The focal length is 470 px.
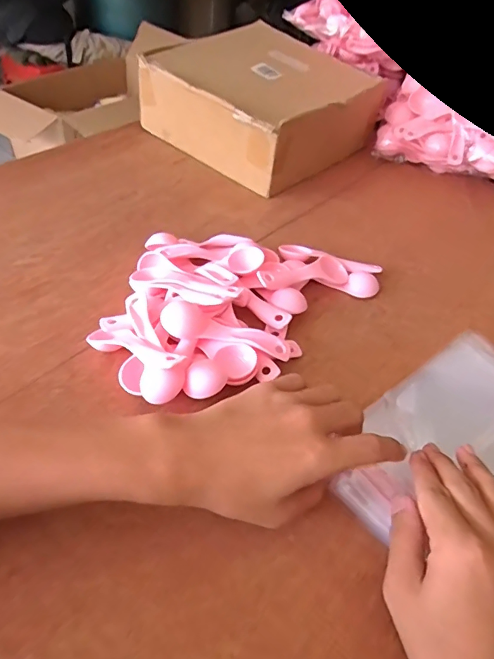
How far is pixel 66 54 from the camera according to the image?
7.636 feet

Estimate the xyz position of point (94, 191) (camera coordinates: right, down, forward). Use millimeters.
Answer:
(-196, -177, 606)

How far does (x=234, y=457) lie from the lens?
0.282 meters

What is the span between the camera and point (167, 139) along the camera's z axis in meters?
0.727

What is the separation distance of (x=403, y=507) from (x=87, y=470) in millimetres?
203

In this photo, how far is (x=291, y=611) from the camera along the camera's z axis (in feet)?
0.962

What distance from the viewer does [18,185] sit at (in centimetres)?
60.2

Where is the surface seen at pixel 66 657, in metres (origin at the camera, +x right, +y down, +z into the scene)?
(-0.103, 0.186, 0.269)

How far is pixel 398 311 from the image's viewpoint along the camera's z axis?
1.654ft

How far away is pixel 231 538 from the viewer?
1.058 ft

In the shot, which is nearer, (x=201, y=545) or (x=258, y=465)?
(x=258, y=465)

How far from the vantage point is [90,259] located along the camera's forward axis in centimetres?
51.6

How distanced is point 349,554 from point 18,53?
268.5cm

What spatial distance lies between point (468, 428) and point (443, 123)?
0.514 meters

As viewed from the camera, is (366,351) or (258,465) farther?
(366,351)

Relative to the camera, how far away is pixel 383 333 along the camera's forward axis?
481mm

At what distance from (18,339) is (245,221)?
30.1 centimetres

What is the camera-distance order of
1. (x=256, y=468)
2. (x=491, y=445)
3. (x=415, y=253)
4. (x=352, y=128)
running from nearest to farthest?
(x=256, y=468), (x=491, y=445), (x=415, y=253), (x=352, y=128)

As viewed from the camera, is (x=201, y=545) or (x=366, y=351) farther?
(x=366, y=351)

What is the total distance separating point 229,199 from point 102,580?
0.466 meters

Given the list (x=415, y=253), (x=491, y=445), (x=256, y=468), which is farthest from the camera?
(x=415, y=253)

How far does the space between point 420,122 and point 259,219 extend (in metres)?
0.323

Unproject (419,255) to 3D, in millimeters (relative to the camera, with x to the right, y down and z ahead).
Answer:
(214, -92, 587)
